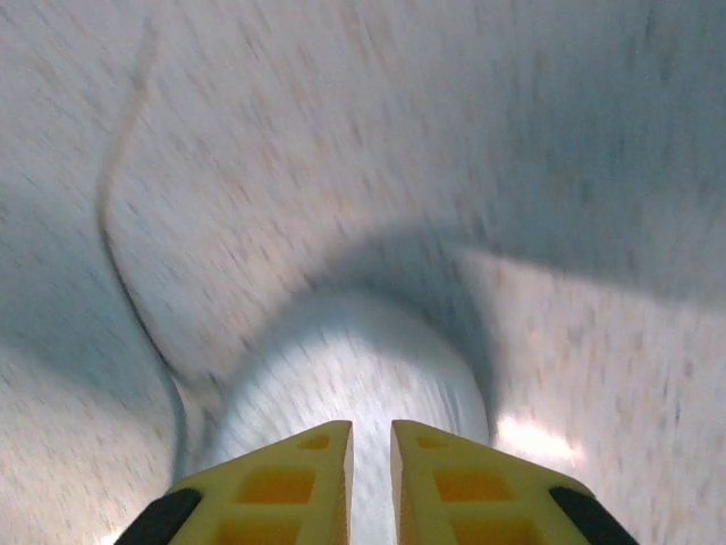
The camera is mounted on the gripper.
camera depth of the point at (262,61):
13.8 cm
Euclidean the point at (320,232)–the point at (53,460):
22.8 cm
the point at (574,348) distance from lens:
12.3 cm
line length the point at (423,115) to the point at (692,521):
13.5 cm
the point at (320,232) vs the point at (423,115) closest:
the point at (423,115)
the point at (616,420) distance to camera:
12.3 cm
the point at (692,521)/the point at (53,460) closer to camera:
the point at (692,521)
